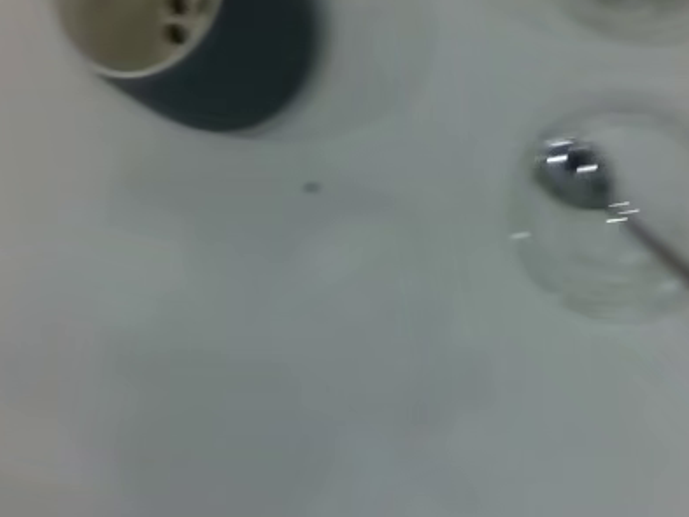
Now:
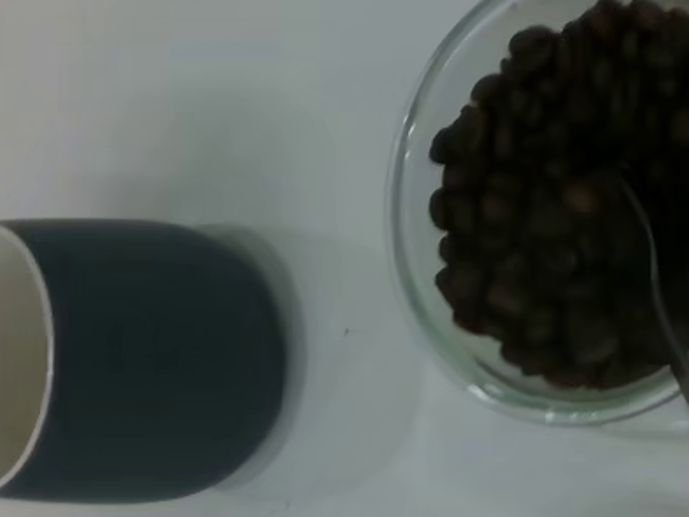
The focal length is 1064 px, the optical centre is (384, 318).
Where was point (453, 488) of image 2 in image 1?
[457, 109]
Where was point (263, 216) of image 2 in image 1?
out of view
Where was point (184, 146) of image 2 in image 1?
out of view
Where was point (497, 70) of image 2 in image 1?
out of view
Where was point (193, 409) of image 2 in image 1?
[280, 44]
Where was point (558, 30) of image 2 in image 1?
out of view
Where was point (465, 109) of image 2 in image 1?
out of view
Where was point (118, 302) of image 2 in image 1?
out of view
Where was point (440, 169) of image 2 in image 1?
out of view
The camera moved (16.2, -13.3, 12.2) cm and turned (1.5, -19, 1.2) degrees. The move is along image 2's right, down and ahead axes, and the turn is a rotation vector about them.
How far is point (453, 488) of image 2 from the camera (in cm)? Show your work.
Match in image 1: (457, 109)
Lens distortion: small
Without the rotation = (457, 109) rotated by (-1.5, 19, -1.2) degrees = (828, 117)
Disparity in x = 828 - 453 = 375 px
Pixels from centre = 828 - 384 = 444 px
Depth = (focal length * move right - pixels from centre * move ahead) / disparity = (1064 * 16.2 - 444 * 12.2) / 375 = (17236.8 - 5416.8) / 375 = 11820 / 375 = 31.5 cm
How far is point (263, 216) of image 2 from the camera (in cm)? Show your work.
Match in image 1: out of view, so can't triangulate
Depth: about 37.0 cm
